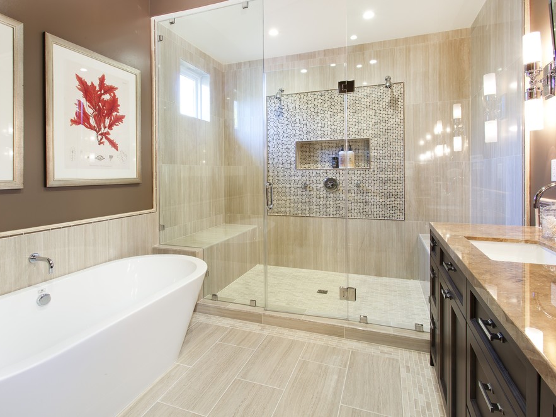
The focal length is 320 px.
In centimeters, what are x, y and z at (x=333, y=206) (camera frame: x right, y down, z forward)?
(56, -2, 328)

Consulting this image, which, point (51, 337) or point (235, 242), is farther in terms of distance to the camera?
point (235, 242)

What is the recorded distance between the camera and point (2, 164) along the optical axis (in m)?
1.84

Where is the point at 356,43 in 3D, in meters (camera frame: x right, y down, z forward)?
(0.78, -1.65, 3.24)

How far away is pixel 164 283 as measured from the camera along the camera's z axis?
2.56m

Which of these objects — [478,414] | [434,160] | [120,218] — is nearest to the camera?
[478,414]

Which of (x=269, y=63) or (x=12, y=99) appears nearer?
(x=12, y=99)

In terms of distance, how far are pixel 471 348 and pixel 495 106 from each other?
7.34 feet

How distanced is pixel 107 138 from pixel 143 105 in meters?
0.60

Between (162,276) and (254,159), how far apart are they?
1.31 m

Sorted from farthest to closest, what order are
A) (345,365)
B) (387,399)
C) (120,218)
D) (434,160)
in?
1. (434,160)
2. (120,218)
3. (345,365)
4. (387,399)

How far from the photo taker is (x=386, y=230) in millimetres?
3332

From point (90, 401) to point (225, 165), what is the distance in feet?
6.94

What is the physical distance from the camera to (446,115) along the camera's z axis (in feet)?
10.5

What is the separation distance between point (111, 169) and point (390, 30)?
9.73 ft

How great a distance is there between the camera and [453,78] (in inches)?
126

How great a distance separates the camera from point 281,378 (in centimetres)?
203

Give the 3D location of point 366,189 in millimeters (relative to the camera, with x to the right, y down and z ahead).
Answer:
(889, -194, 3277)

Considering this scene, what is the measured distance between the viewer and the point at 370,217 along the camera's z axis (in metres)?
3.27

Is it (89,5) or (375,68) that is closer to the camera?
(89,5)

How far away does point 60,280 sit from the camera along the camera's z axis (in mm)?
2075

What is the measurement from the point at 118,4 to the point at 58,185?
1.68 m

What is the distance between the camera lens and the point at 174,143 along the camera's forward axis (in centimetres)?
322
